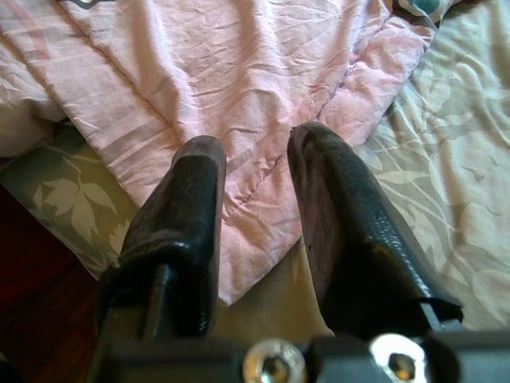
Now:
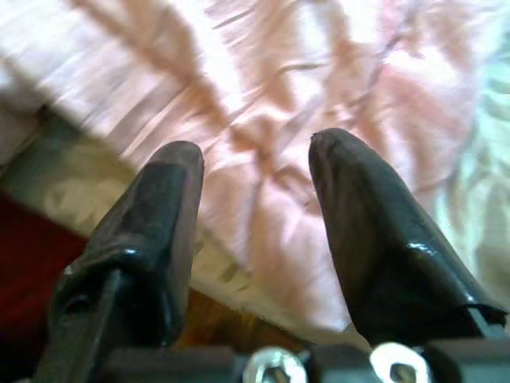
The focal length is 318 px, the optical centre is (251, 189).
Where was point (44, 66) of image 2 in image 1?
[72, 95]
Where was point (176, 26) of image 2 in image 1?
[169, 89]
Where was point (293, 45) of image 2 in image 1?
[241, 116]
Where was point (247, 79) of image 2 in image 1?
[210, 131]
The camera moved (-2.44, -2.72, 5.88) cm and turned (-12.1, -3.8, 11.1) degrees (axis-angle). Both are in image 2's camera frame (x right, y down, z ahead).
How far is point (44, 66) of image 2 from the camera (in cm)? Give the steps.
Match in image 1: (72, 95)
Lens distortion: small
Corrected for the turn = (72, 95) rotated by (12.1, 3.8, -11.1) degrees = (65, 59)
Shift in x = 65 - 44 = 21 px
Pixels from centre = 65 - 251 = -186 px
Depth = (focal length · move right - pixels from centre · move ahead) / shift = (318 · (-2.44) - (-186) · 5.88) / 21 = (-775.92 - (-1093.68)) / 21 = 317.76 / 21 = 15.1 cm
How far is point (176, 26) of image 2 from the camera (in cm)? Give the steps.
Match in image 1: (169, 89)
Lens distortion: small
Corrected for the turn = (169, 89) rotated by (12.1, 3.8, -11.1) degrees = (159, 29)
Shift in x = 159 - 176 = -17 px
Pixels from centre = 159 - 251 = -92 px
Depth = (focal length · move right - pixels from centre · move ahead) / shift = (318 · (-2.44) - (-92) · 5.88) / (-17) = (-775.92 - (-540.96)) / (-17) = -234.96 / (-17) = 13.8 cm
